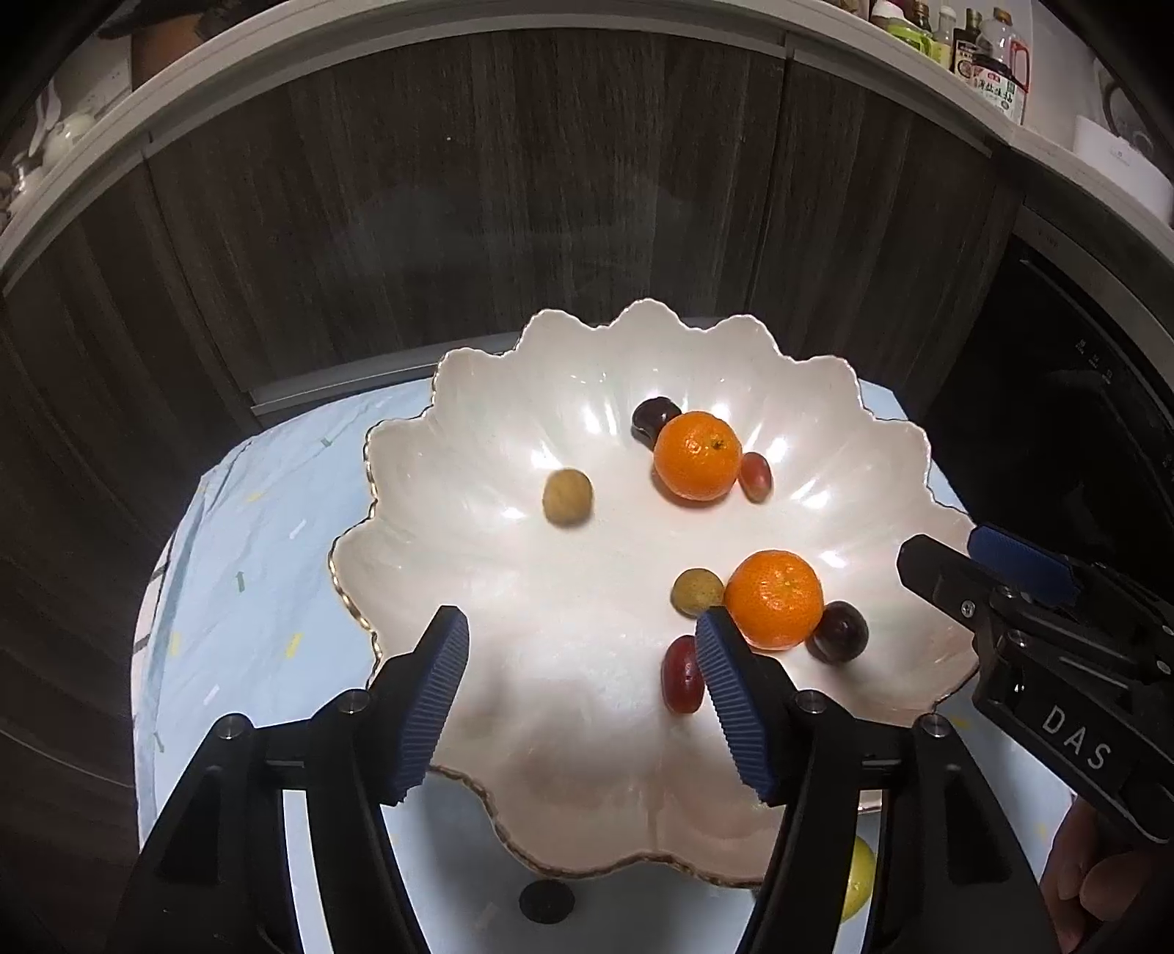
Query: The small tan fruit at x=569, y=494 — how wide is it in reality?
Result: approx. 2.5 centimeters
Query: Which is closer: the small tan fruit at x=569, y=494, the mandarin at x=772, y=601?
Result: the mandarin
Query: Give me the depth of the scalloped bowl at x=560, y=730.
Result: approx. 16.7 centimeters
